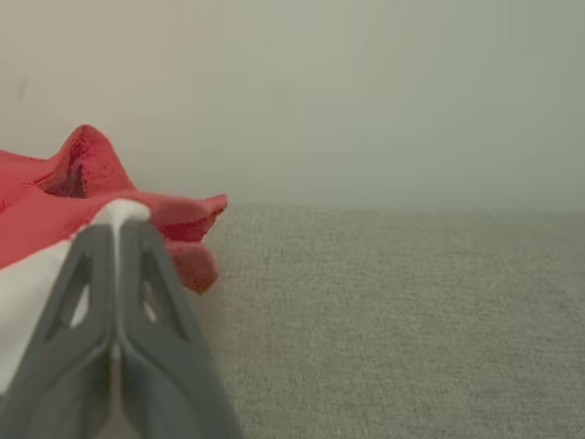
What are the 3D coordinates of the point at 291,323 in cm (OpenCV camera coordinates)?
(-0.1, 3.9, 25.0)

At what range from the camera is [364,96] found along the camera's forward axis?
452 millimetres

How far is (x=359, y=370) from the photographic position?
8.99 inches

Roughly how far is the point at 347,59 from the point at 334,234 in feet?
0.529

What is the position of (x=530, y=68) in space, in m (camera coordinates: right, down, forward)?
(0.147, -0.096, 0.446)

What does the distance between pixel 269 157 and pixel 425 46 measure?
122 millimetres

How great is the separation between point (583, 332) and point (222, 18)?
0.919 ft

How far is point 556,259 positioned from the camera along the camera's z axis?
0.319m

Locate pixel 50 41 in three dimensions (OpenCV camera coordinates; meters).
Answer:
(-0.167, -0.127, 0.425)

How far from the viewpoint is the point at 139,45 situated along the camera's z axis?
16.92 inches

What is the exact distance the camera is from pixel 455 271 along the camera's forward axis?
0.300 metres

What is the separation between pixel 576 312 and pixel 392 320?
74 mm

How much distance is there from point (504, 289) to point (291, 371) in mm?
111

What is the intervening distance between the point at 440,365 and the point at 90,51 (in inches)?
12.51

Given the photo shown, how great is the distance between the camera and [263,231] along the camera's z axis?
320mm

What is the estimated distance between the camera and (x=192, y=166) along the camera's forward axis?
46.9 cm

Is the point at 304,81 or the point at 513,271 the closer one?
the point at 513,271

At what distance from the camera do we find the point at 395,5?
42.5 centimetres

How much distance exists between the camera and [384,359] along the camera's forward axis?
0.773 feet
